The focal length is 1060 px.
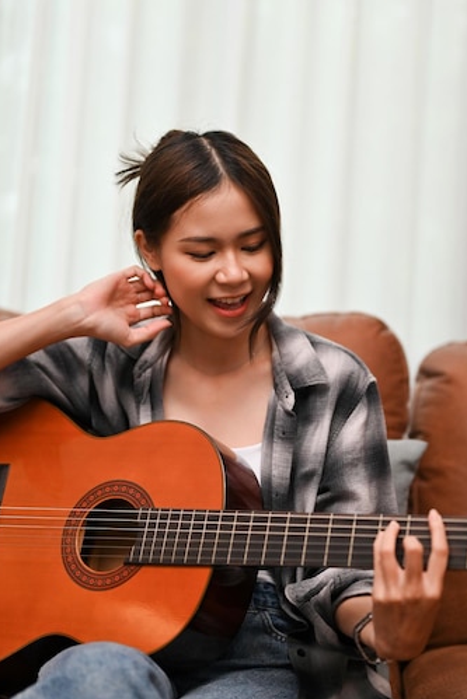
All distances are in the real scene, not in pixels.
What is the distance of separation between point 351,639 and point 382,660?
5 cm

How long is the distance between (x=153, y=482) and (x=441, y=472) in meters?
0.73

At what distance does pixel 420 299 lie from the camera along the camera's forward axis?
2.52 metres

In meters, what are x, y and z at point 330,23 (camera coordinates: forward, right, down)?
(2.52, 0.23, -0.77)

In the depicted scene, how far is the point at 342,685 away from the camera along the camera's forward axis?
1483 millimetres

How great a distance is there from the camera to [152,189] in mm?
1673

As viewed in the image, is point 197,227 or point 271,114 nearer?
point 197,227

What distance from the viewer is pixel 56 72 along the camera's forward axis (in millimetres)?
2613

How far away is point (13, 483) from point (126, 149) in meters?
1.18

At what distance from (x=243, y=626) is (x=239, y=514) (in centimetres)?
23

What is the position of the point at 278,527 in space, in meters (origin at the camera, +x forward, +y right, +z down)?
(1.36, 0.06, 0.23)

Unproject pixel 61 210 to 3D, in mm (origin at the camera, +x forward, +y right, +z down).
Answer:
(2569, -417, -336)

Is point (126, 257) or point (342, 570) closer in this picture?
point (342, 570)

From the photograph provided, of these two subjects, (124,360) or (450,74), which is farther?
(450,74)

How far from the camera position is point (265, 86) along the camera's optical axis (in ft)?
8.33

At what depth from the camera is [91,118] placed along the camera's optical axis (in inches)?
102

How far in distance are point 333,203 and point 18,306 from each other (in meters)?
0.79

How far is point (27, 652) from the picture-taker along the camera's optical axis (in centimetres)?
147

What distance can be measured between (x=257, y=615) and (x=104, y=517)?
27 cm

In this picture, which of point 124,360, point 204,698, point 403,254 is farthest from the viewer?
point 403,254

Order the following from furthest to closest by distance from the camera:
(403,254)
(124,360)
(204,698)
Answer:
(403,254) > (124,360) > (204,698)

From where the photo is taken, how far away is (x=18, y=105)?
8.60 feet

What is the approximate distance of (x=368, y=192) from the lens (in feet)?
8.24
